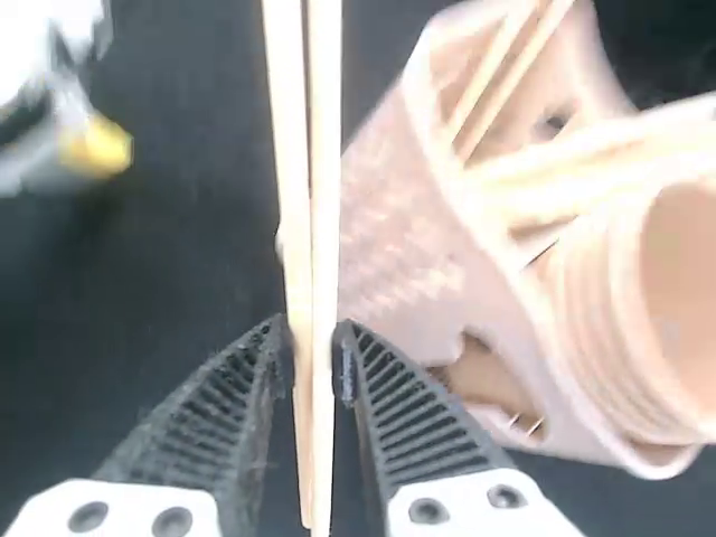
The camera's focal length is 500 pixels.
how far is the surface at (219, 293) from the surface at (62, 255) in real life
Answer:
7cm
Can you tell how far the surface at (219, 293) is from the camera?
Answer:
25cm
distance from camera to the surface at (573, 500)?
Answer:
30cm
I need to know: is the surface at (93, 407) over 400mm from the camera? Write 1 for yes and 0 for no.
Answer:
0
